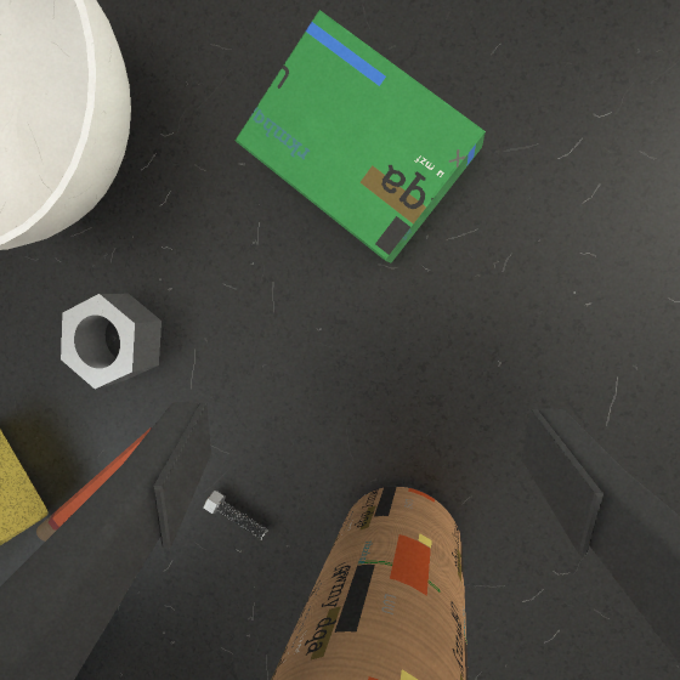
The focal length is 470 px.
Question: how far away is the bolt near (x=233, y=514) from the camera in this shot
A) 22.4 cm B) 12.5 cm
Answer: A

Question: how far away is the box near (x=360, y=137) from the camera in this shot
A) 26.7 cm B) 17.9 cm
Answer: B

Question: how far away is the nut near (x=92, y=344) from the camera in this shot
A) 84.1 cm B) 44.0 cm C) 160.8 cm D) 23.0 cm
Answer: D

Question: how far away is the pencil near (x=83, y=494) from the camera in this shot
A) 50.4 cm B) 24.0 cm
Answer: B

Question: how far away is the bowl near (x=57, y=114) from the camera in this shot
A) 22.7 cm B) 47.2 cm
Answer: A

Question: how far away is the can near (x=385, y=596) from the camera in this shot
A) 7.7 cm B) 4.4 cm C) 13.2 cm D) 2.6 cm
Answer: C

